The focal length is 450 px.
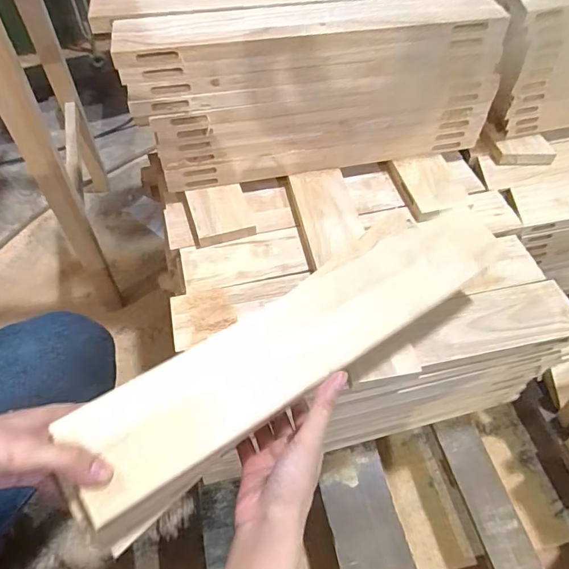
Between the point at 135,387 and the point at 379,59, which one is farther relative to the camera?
the point at 379,59

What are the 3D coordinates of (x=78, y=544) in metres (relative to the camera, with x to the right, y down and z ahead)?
(-0.299, 0.377, 0.654)

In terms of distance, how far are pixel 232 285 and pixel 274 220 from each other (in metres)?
0.13

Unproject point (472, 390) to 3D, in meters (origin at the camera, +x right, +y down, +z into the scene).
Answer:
(0.249, 0.141, 0.608)

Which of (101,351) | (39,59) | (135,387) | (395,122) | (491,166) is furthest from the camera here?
(39,59)

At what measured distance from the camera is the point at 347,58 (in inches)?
22.06

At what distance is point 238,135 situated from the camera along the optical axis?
1.976ft

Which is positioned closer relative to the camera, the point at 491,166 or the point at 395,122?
the point at 395,122

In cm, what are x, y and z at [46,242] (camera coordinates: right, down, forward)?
(-53.9, -9.5, 101.9)

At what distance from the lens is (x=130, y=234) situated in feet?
3.38

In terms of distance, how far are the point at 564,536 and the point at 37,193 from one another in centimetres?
126.5

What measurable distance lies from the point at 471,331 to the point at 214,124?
0.41 metres

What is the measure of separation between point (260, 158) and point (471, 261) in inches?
12.47

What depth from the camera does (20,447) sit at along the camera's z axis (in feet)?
0.98

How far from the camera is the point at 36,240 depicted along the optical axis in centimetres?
101.9

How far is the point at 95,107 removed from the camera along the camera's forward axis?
4.418 feet

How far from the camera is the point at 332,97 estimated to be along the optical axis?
594mm

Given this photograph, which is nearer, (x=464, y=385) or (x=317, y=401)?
(x=317, y=401)

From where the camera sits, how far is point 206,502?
598 millimetres

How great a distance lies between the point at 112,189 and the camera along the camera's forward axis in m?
1.12

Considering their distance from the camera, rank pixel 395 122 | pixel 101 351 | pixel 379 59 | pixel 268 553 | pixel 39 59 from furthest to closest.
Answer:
pixel 39 59 → pixel 395 122 → pixel 379 59 → pixel 101 351 → pixel 268 553

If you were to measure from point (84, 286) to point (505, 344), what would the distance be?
0.77 m

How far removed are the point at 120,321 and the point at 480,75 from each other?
74.5 centimetres
